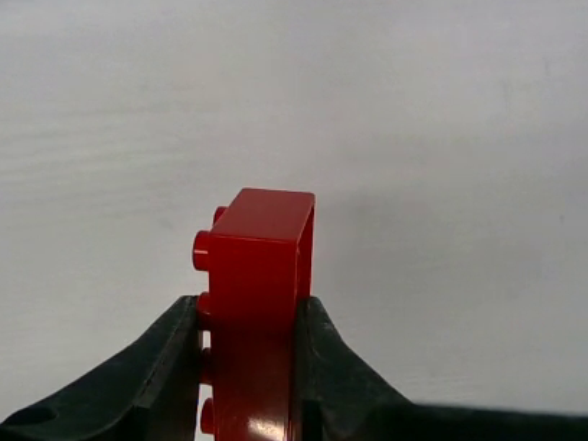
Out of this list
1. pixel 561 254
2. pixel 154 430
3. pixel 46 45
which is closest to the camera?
pixel 154 430

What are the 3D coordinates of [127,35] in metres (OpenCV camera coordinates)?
(-0.060, -0.066, 0.200)

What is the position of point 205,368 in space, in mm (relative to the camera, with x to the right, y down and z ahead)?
(-20, 33, 123)

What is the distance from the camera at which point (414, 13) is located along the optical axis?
205 mm

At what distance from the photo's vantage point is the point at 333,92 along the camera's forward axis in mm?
210

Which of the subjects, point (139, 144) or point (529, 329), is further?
point (529, 329)

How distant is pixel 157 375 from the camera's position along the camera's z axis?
91 mm

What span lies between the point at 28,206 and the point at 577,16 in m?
0.215

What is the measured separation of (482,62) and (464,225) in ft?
0.202

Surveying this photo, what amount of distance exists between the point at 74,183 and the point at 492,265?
16.9 cm

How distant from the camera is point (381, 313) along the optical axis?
0.772ft

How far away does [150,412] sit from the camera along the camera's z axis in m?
0.079

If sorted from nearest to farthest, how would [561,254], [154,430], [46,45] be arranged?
[154,430] < [46,45] < [561,254]

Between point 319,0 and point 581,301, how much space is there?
0.529 feet

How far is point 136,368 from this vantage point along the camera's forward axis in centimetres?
9.3

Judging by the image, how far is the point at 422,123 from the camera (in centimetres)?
21.5

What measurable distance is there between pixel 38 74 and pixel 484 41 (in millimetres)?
162

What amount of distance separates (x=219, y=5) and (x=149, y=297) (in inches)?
4.55

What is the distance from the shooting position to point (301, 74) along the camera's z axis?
0.681 feet

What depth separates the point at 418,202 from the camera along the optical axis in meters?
0.223

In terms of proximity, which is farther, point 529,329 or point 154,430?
point 529,329

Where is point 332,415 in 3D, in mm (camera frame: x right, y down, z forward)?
(5, 25, 73)

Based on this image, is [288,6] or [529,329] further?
[529,329]
